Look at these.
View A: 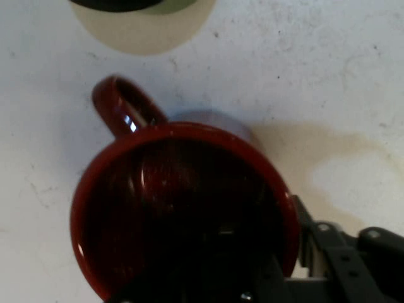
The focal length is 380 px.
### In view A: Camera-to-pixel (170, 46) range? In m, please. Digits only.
0.231

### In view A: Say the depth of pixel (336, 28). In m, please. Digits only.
0.218

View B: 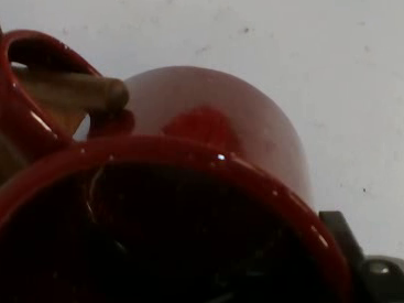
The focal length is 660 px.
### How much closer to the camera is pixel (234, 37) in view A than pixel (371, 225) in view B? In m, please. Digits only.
0.139

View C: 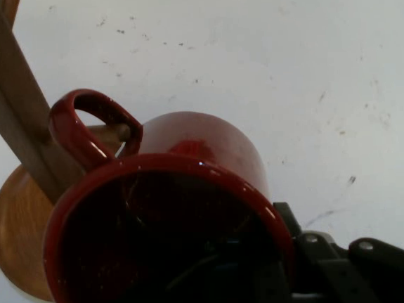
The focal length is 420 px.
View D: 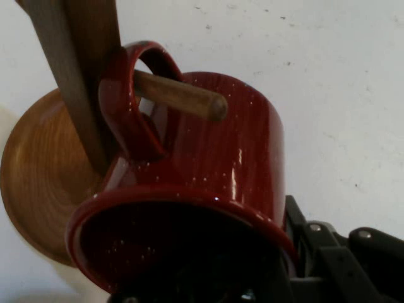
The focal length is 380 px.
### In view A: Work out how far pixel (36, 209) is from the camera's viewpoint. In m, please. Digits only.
0.272

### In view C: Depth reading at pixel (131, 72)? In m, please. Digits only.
0.446

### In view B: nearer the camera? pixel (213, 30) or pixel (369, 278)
pixel (369, 278)

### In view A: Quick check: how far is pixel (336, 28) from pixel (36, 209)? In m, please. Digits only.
0.229

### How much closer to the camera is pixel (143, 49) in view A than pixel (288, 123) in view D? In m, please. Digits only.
0.093

